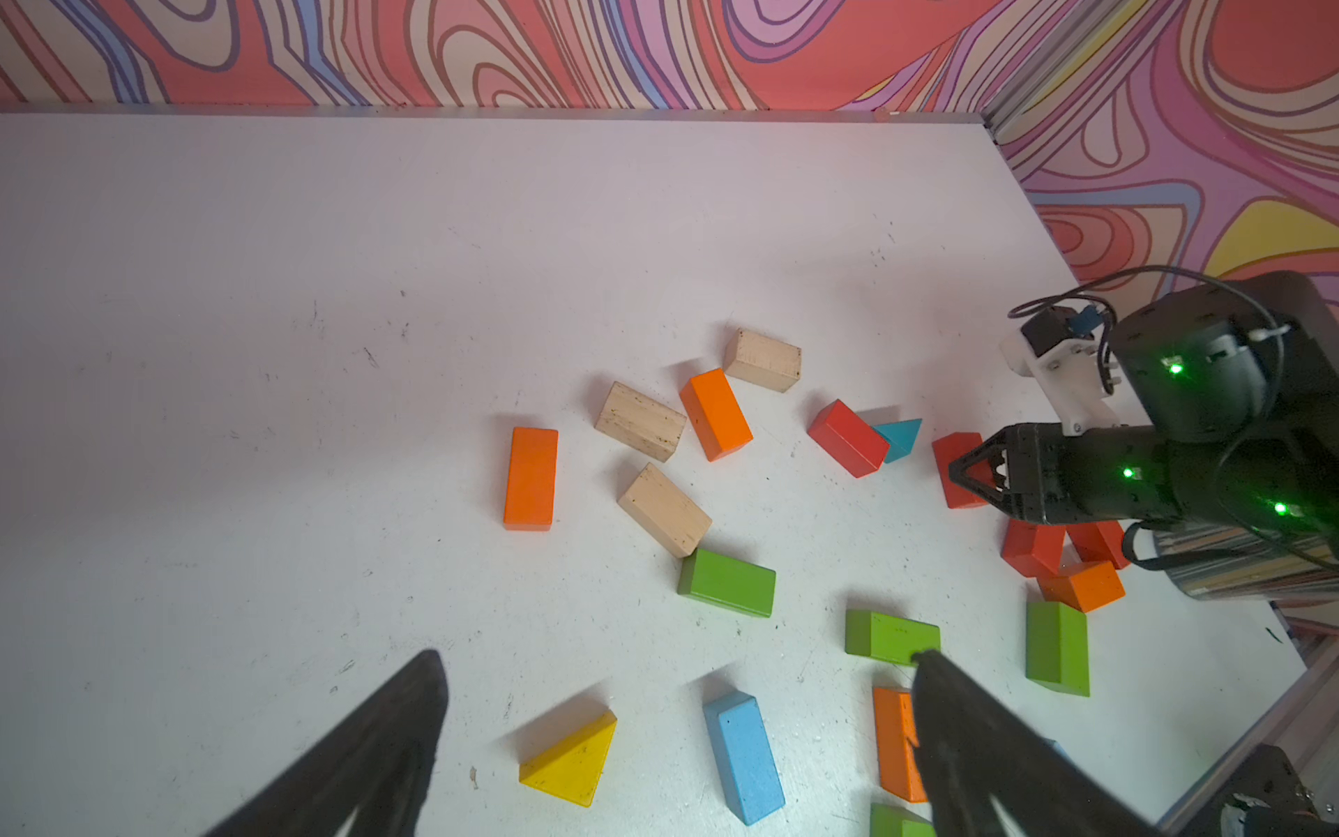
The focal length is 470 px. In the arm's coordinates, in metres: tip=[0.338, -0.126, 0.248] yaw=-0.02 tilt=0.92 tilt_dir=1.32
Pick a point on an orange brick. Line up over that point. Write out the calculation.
Orange brick: pixel (895, 725)
Where the gripper would land: (564, 647)
Error right in the image ≈ 0.229 m
Error up in the image ≈ -0.046 m
Image right, in the arm's axes = (cos(yaw), sin(yaw)) = (cos(-0.02), sin(-0.02)) = (1.000, -0.020)
Image up, in the arm's axes = (-sin(yaw), cos(yaw)) = (0.020, 1.000)
Move = error right · image right + error up · image up = 0.229 · (1.000, -0.020) + (-0.046) · (0.020, 1.000) = (0.228, -0.051) m
New position = tip + move = (0.338, -0.126) + (0.228, -0.051) = (0.566, -0.177) m
Length of the move = √(0.228² + (-0.051)²) = 0.234 m
Lined up to begin with (within 0.02 m)? 0.234 ≥ 0.02, so no
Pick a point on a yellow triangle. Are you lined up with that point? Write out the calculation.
Yellow triangle: pixel (565, 771)
Where the gripper would land: (564, 647)
Error right in the image ≈ 0.004 m
Error up in the image ≈ -0.057 m
Image right, in the arm's axes = (cos(yaw), sin(yaw)) = (cos(-0.02), sin(-0.02)) = (1.000, -0.020)
Image up, in the arm's axes = (-sin(yaw), cos(yaw)) = (0.020, 1.000)
Move = error right · image right + error up · image up = 0.004 · (1.000, -0.020) + (-0.057) · (0.020, 1.000) = (0.003, -0.057) m
New position = tip + move = (0.338, -0.126) + (0.003, -0.057) = (0.341, -0.183) m
Length of the move = √(0.003² + (-0.057)²) = 0.057 m
Lined up (within 0.02 m)? 0.057 ≥ 0.02, so no
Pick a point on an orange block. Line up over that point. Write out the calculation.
Orange block: pixel (532, 472)
Where the gripper would land: (564, 647)
Error right in the image ≈ -0.032 m
Error up in the image ≈ 0.097 m
Image right, in the arm's axes = (cos(yaw), sin(yaw)) = (cos(-0.02), sin(-0.02)) = (1.000, -0.020)
Image up, in the arm's axes = (-sin(yaw), cos(yaw)) = (0.020, 1.000)
Move = error right · image right + error up · image up = -0.032 · (1.000, -0.020) + 0.097 · (0.020, 1.000) = (-0.030, 0.098) m
New position = tip + move = (0.338, -0.126) + (-0.030, 0.098) = (0.308, -0.028) m
Length of the move = √((-0.030)² + 0.098²) = 0.102 m
Lined up to begin with (within 0.02 m)? 0.102 ≥ 0.02, so no
